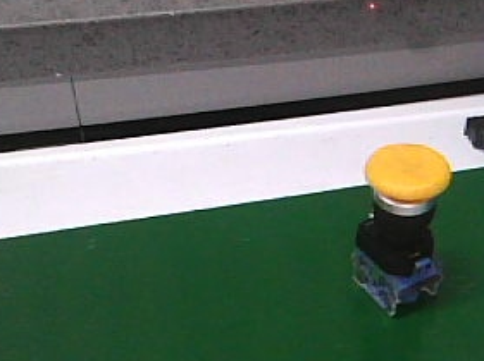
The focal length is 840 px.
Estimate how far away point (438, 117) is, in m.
0.648
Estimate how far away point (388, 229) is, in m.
0.372
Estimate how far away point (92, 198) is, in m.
0.575
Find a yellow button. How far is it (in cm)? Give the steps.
Pixel: (402, 171)
Endpoints: (366, 173), (450, 173)
Apparent size = 450 - 366 = 84 px
Actual size ≈ 3.5 cm
Depth = focal length · actual size / apparent size = 840 · 3.5 / 84 = 35.0 cm
